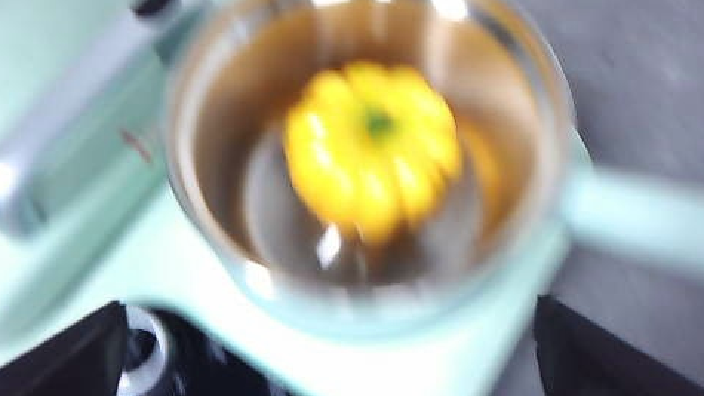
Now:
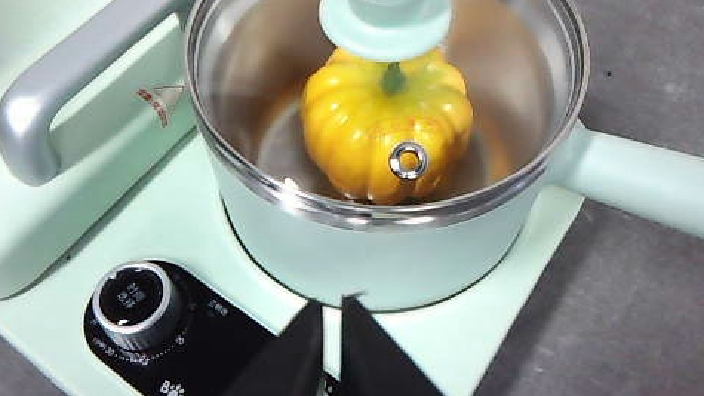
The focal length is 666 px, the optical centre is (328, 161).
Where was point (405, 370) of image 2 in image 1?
on the gripper
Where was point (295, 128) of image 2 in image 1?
[281, 160]
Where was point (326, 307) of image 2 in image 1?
[322, 349]
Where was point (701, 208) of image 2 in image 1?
[697, 261]
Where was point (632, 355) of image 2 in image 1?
hidden
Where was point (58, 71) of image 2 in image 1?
[33, 134]
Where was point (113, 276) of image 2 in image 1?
hidden
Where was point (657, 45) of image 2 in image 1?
[660, 26]
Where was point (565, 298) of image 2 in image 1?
hidden
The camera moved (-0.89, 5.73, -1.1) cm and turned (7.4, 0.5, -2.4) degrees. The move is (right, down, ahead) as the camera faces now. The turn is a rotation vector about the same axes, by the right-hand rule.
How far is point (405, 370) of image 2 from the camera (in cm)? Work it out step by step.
In image 1: it moves with the camera, so can't triangulate
Depth ≈ 9.3 cm
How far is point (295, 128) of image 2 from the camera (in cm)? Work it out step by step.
In image 1: (281, 160)
Lens distortion: small
Corrected for the turn = (281, 160) rotated by (-7.4, -0.5, 2.4) degrees = (273, 244)
Parallax in y = 244 - 128 = 116 px
Pixels from centre = 244 - 161 = 83 px
Depth = (focal length * move down - pixels from centre * move ahead) / parallax = (666 * 5.73 - 83 * (-1.1)) / 116 = (3816.18 - (-91.3)) / 116 = 3907.48 / 116 = 33.7 cm
